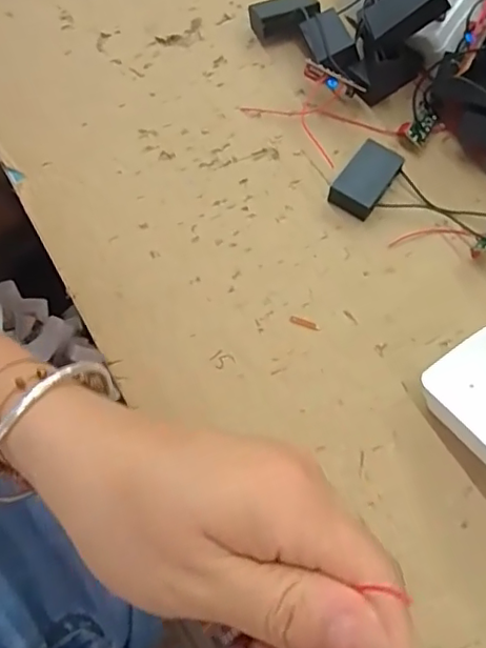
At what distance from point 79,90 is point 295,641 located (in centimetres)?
37.8

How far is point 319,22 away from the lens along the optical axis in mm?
412

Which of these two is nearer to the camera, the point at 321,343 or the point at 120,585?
the point at 120,585

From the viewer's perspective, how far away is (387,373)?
0.336 m

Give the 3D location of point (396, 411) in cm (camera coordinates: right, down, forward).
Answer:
(8.3, 4.5, 32.8)

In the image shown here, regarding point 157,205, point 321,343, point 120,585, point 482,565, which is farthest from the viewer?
point 157,205

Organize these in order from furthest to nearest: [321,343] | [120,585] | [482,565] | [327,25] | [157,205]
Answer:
[327,25]
[157,205]
[321,343]
[482,565]
[120,585]

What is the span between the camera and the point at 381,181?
0.362 meters

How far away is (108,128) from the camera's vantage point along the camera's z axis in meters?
0.400

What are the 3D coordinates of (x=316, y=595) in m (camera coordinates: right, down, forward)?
(0.020, 0.073, 0.173)

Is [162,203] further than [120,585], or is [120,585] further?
[162,203]

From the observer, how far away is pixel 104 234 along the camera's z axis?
369 mm

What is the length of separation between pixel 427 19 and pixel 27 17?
309 mm

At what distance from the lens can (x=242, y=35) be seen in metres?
0.434

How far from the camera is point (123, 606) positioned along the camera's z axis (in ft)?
1.620

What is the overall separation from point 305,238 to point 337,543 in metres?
0.225

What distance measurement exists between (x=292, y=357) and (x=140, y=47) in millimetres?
267

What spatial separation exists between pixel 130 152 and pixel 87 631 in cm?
31.6

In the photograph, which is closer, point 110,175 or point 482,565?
point 482,565

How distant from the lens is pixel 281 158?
38.8 cm

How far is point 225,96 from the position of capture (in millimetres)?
411

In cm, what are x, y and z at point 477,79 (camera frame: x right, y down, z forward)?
(14.6, -15.4, 34.5)

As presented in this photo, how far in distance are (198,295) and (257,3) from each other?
9.63 inches
